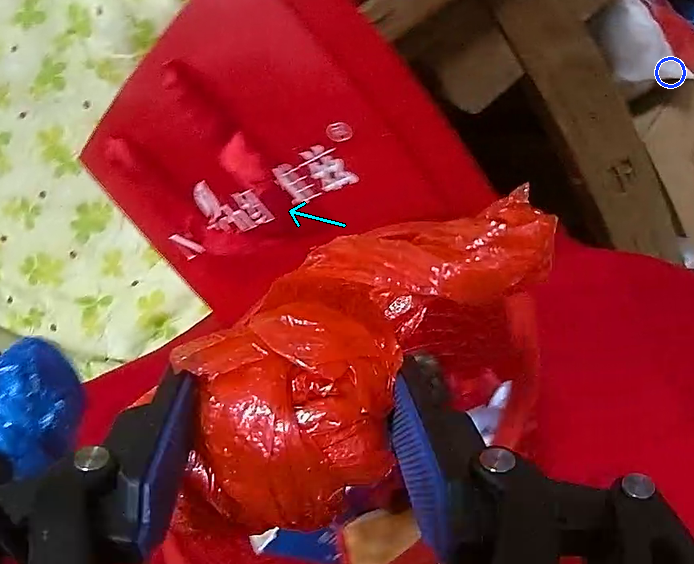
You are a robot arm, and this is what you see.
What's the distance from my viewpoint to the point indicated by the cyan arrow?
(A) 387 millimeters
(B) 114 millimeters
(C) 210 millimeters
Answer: A
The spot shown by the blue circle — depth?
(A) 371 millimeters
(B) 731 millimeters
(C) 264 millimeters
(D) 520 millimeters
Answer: D
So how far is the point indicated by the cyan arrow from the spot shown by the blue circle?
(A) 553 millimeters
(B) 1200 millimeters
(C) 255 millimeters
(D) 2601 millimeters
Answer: A
